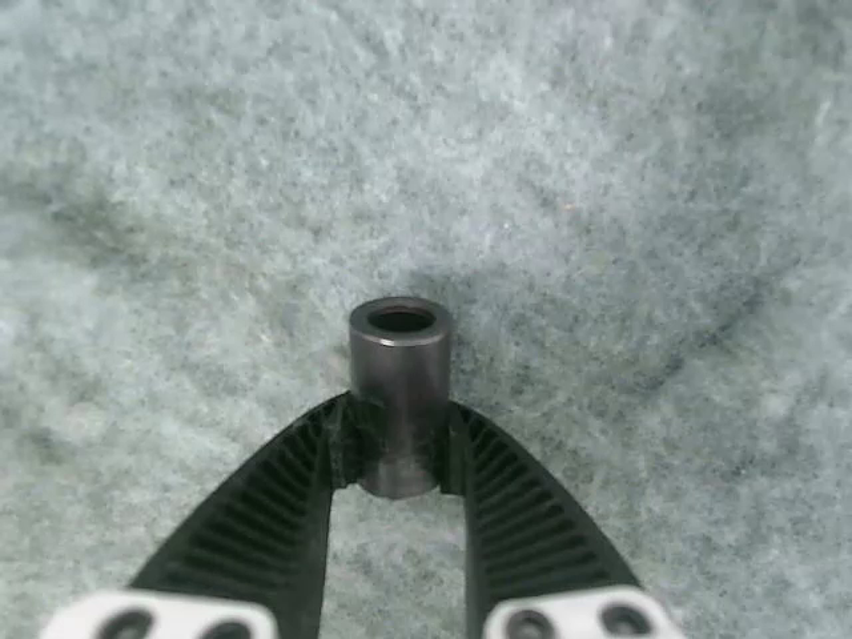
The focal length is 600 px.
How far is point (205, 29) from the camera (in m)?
0.12
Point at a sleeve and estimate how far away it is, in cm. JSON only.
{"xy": [400, 354], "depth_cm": 10.4}
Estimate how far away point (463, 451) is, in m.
0.11
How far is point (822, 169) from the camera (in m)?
0.13
